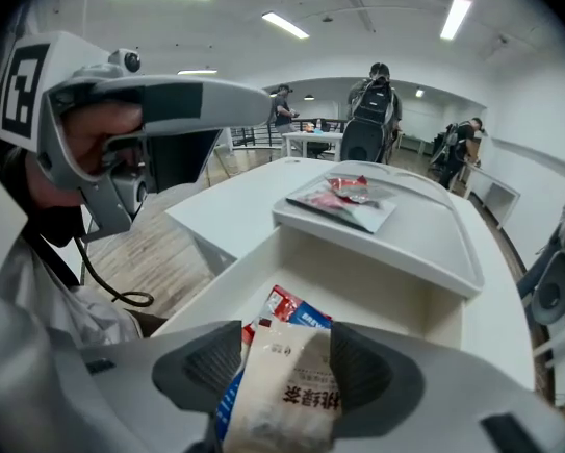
The range from the camera to point (x=239, y=228) is 27.1cm.
How much farther point (x=207, y=212) is than point (x=185, y=111) from the camera: 26.1cm.
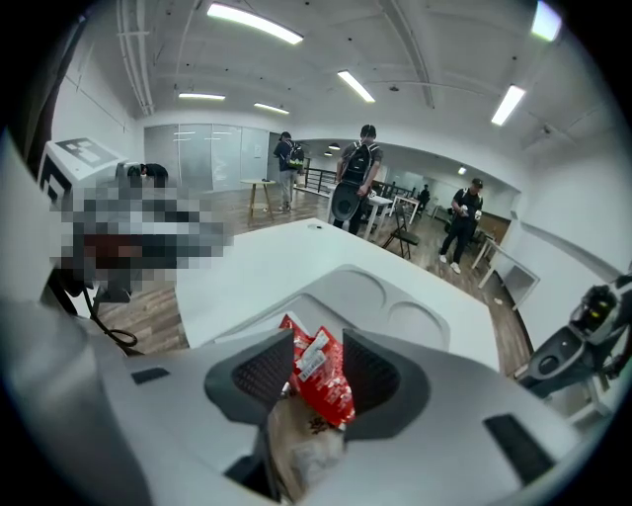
The range from the camera to the red packet at (x=318, y=372) is 9.3cm.
How much farther point (x=205, y=324) is than point (x=253, y=319) from the camera: 5.4cm.
